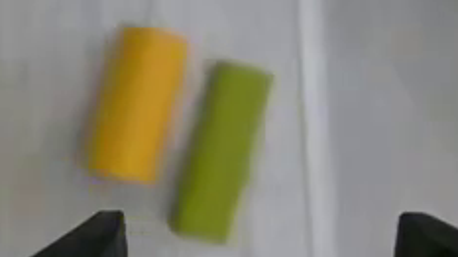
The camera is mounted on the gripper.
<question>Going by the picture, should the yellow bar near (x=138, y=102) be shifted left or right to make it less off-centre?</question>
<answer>right</answer>
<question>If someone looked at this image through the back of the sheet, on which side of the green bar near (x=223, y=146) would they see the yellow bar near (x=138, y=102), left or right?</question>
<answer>right</answer>
